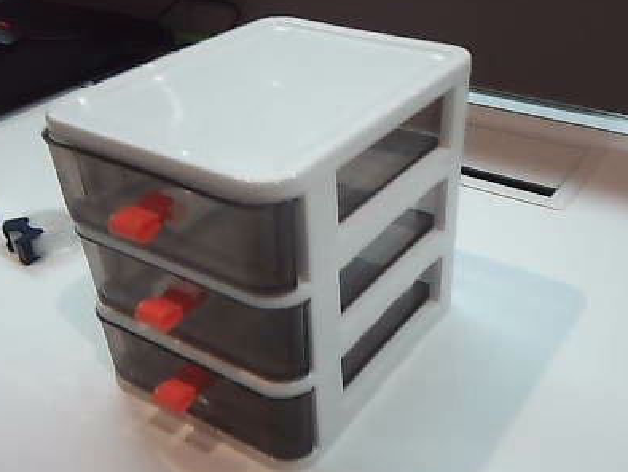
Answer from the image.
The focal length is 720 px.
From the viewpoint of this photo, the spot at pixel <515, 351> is 39.6 centimeters away.
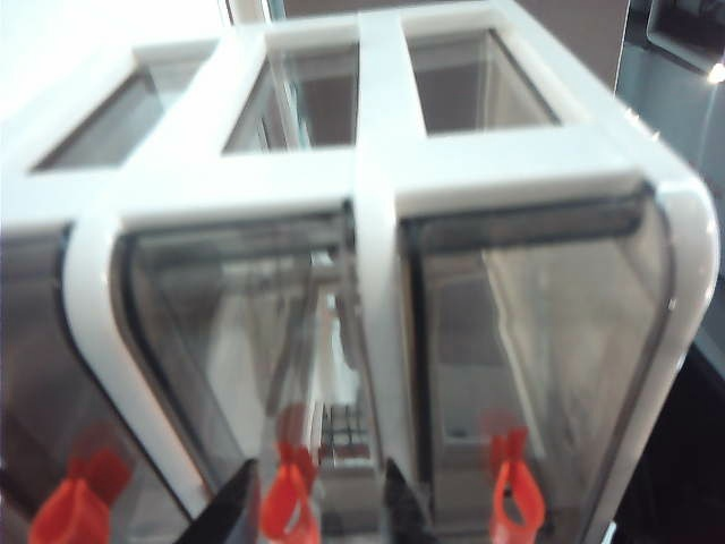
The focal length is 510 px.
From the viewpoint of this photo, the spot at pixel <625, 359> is 10.7 centimeters away.
